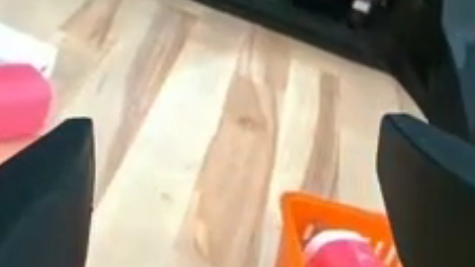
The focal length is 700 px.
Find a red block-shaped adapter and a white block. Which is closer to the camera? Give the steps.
Red block-shaped adapter: pixel (5, 92), depth ≈ 36.8 cm
White block: pixel (1, 45), depth ≈ 42.3 cm
Compare the depths: 36.8 < 42.3
Answer: red block-shaped adapter
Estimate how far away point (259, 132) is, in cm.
47.4
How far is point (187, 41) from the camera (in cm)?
56.8
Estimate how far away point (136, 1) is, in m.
0.61
